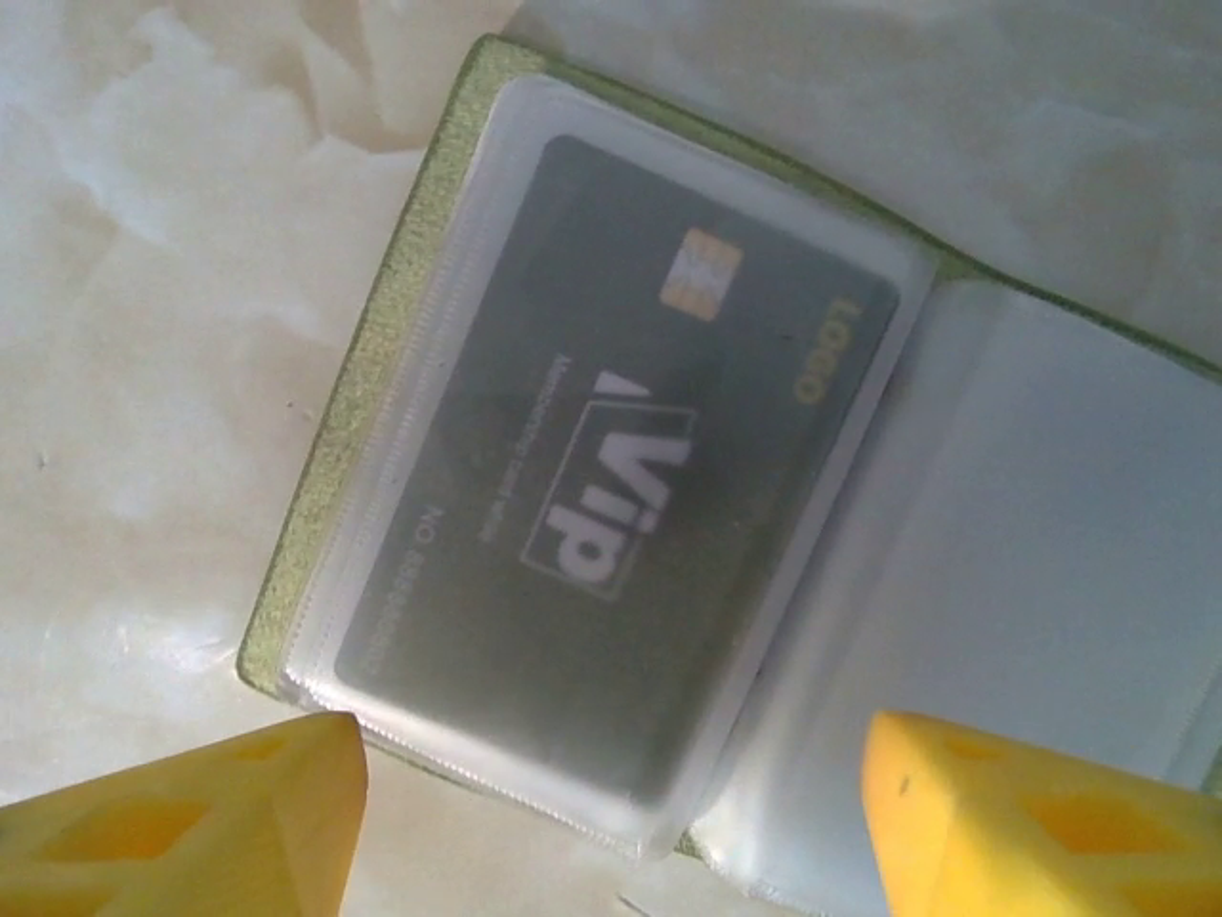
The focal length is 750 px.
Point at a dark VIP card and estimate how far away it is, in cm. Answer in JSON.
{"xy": [663, 362], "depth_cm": 10.6}
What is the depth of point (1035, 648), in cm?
11.3
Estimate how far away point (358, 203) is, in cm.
11.2
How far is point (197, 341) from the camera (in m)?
0.114
